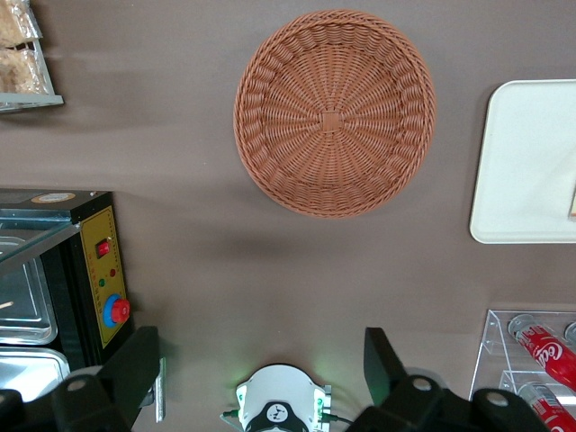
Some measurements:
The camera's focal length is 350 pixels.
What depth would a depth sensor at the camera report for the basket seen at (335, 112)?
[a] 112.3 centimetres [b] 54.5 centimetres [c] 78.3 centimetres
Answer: [b]
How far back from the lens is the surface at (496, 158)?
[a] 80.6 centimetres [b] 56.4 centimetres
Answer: [b]
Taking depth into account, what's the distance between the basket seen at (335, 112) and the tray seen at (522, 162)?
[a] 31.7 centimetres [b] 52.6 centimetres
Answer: [a]
